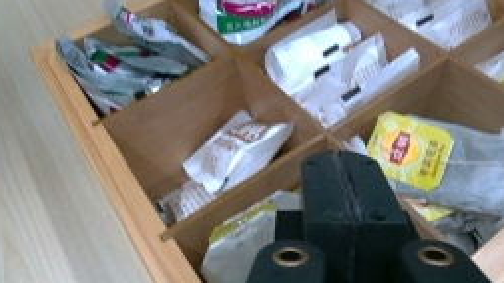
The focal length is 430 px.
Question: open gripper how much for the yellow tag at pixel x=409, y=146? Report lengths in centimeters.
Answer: 3.2

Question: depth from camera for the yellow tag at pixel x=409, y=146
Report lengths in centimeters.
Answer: 17.6

